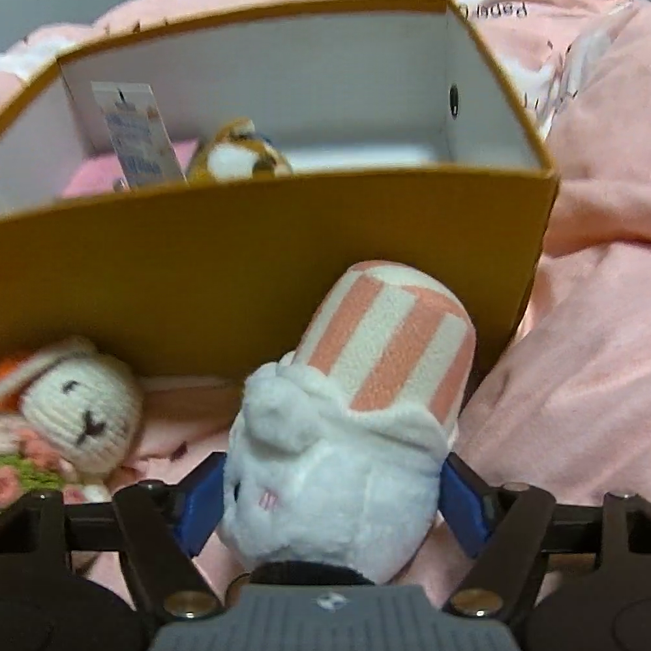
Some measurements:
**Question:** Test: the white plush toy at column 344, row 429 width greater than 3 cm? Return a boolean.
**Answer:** True

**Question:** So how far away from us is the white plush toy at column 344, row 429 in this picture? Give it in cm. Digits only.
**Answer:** 11.7

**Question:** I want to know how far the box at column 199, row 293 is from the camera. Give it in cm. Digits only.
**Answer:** 19.0

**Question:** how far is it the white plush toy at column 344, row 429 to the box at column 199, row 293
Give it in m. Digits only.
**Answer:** 0.102

